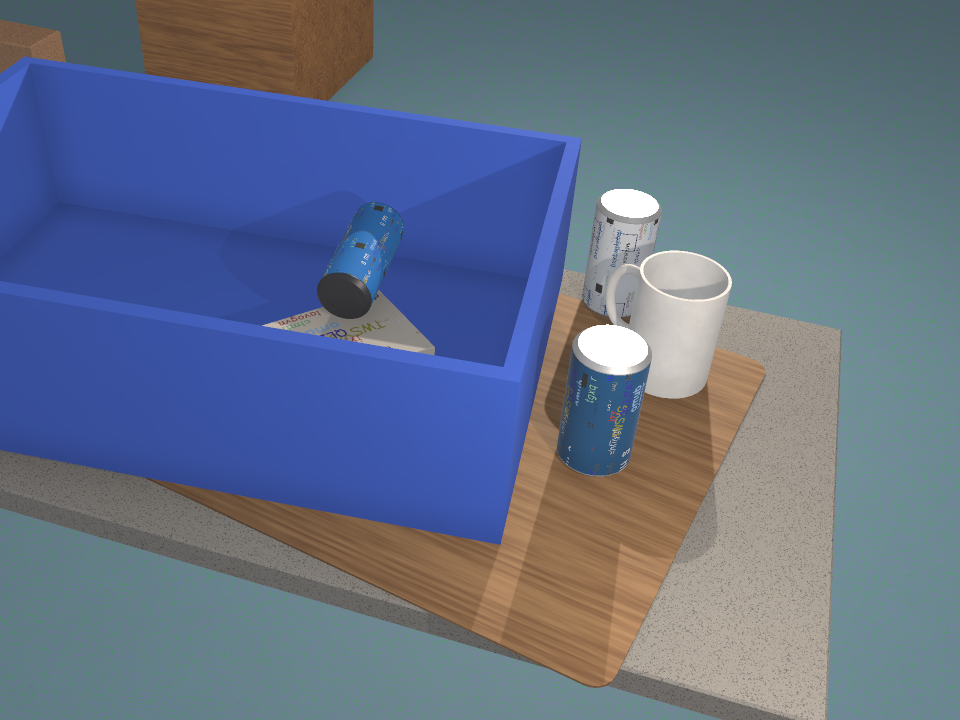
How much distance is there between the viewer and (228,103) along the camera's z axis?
1.08m

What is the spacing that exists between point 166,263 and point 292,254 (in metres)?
0.13

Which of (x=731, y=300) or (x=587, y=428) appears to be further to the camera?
(x=731, y=300)

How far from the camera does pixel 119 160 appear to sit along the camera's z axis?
3.781 ft

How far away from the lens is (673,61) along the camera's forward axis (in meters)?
3.34

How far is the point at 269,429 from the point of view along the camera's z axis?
812 millimetres

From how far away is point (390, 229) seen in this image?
1.03 m

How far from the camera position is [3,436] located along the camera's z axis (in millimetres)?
876

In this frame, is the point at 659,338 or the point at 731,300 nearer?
the point at 659,338

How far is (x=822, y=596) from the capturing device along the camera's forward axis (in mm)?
825

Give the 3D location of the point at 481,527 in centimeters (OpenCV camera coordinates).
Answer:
(0.1, 13.4, 83.3)

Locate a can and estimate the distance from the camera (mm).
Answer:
[360,261], 975 mm

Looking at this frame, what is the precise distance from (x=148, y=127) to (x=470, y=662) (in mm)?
857

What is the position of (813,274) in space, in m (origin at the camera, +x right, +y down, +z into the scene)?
(0.765, -0.196, 2.392)

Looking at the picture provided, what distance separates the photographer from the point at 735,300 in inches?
90.00

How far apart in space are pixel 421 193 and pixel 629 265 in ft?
0.81

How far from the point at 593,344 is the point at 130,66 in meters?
2.58

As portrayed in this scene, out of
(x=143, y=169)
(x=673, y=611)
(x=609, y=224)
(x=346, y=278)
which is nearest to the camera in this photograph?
(x=673, y=611)
